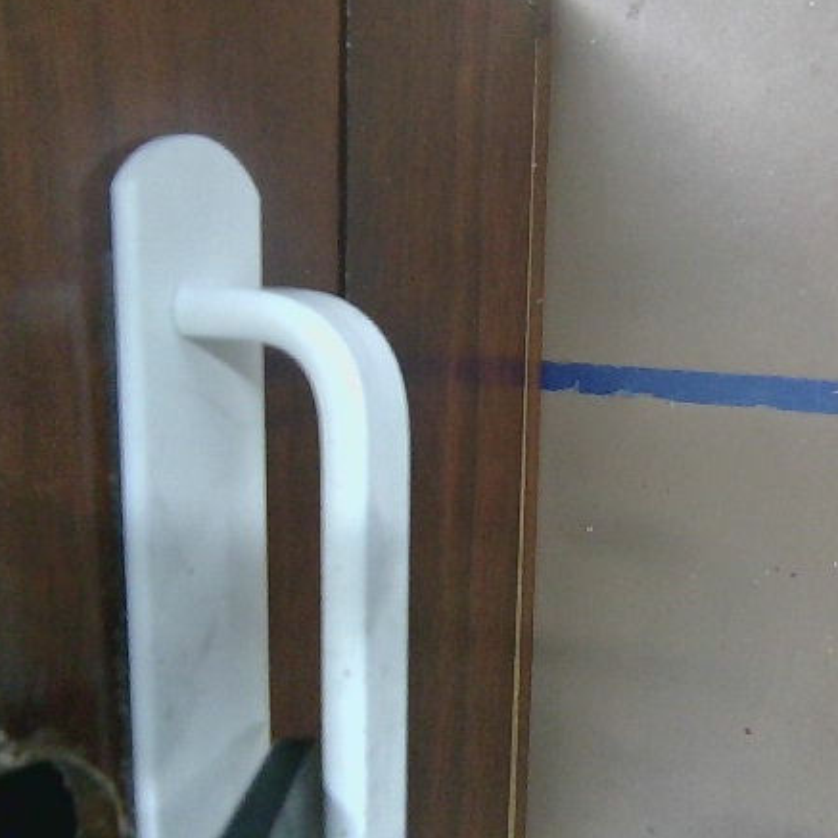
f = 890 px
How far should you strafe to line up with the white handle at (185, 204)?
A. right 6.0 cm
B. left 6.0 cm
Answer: B
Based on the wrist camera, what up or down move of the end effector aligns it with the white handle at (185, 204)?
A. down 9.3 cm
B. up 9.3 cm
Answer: B
